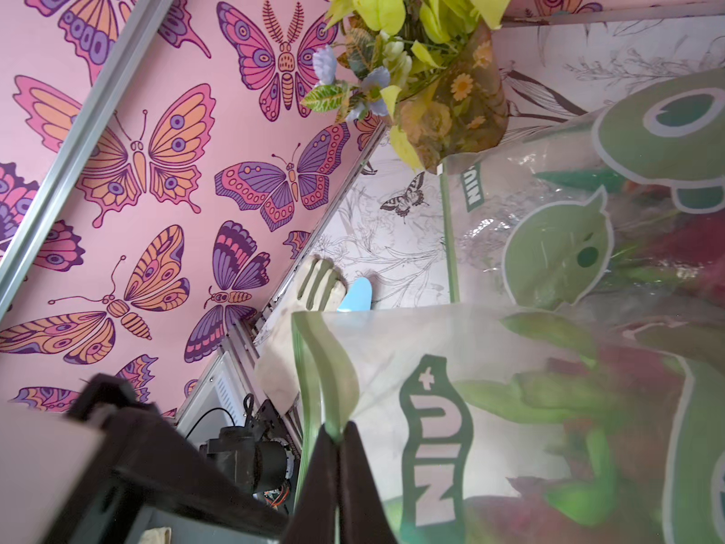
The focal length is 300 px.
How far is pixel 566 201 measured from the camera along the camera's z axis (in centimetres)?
31.0

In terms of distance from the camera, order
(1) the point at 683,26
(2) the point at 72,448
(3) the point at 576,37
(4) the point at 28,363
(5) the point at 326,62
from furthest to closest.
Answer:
(4) the point at 28,363 > (3) the point at 576,37 > (1) the point at 683,26 > (5) the point at 326,62 > (2) the point at 72,448

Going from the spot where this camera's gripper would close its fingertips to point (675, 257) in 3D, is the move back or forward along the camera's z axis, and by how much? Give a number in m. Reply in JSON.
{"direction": "forward", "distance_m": 0.158}

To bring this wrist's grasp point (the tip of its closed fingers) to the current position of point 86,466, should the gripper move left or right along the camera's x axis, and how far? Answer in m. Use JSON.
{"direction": "left", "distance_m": 0.087}

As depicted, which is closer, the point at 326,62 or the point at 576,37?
the point at 326,62

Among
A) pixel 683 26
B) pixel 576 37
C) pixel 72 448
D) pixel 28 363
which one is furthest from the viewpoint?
pixel 28 363

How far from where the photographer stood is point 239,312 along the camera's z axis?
2.277 ft

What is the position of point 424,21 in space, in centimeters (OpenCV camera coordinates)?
(6.7, -25.6, 33.8)

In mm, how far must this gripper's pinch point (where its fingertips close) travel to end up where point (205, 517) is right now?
84

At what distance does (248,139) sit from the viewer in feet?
1.758

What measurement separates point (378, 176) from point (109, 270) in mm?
502

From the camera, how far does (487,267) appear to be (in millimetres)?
363

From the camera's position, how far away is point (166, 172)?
479 mm

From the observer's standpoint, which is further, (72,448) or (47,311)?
(47,311)

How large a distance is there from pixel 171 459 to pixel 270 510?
0.146 feet

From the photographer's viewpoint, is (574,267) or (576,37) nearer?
(574,267)

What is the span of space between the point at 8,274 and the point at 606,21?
89.7 cm

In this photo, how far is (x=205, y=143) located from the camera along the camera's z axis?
496mm

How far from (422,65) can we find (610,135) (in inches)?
8.01

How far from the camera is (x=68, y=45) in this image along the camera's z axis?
0.355 m

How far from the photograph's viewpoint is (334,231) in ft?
1.983

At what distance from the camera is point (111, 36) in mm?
375

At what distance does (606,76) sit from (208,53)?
54.7cm

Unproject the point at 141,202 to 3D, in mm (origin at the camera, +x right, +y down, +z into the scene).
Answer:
(-369, -108, 477)

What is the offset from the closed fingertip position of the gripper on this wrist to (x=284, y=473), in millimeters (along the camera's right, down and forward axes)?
(-113, 236, 365)

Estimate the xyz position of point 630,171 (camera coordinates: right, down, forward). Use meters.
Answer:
(0.220, -0.078, 0.272)

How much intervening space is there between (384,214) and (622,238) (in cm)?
33.3
